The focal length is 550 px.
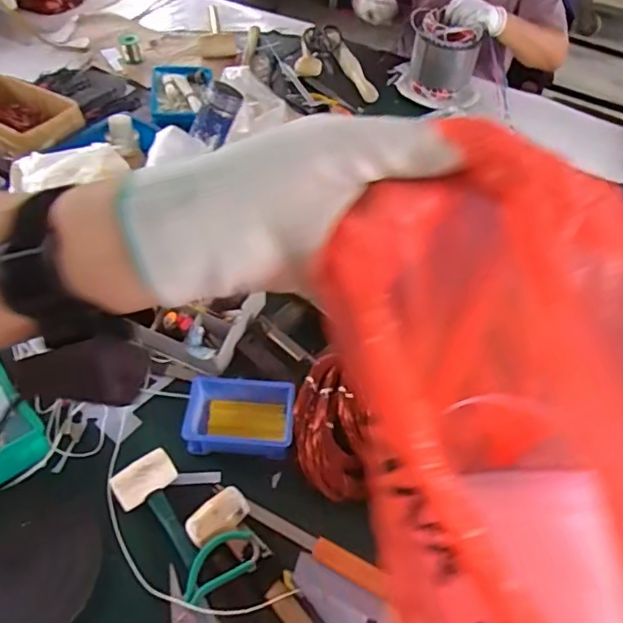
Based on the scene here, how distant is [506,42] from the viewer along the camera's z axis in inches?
56.51

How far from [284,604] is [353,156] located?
0.588 meters

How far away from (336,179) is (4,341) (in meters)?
0.193

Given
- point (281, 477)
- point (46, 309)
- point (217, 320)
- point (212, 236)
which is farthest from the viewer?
point (217, 320)

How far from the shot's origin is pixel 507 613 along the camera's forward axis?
0.762 ft

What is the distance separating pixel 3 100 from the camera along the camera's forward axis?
106.8 cm

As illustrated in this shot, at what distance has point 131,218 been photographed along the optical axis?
0.230 m

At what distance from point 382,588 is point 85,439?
439mm

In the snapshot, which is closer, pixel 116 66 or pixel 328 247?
pixel 328 247

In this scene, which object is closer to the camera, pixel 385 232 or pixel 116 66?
pixel 385 232

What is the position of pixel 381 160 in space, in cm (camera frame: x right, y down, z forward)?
(2.9, -6.3, 22.3)

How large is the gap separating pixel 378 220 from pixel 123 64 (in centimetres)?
137.4

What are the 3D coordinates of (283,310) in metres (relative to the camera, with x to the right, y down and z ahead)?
(-0.046, -0.003, 0.896)

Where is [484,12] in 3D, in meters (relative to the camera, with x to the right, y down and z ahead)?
(0.389, -0.674, 1.192)

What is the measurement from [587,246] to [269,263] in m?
0.128

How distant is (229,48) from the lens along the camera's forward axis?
1389mm

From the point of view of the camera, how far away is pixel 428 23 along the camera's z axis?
4.007 feet

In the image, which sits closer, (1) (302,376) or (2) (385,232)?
(2) (385,232)

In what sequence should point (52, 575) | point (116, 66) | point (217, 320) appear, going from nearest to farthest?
point (52, 575)
point (217, 320)
point (116, 66)

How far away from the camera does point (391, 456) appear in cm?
25.8

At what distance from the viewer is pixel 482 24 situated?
1197 mm

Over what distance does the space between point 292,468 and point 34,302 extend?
570 millimetres

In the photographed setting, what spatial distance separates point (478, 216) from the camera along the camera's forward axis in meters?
0.236
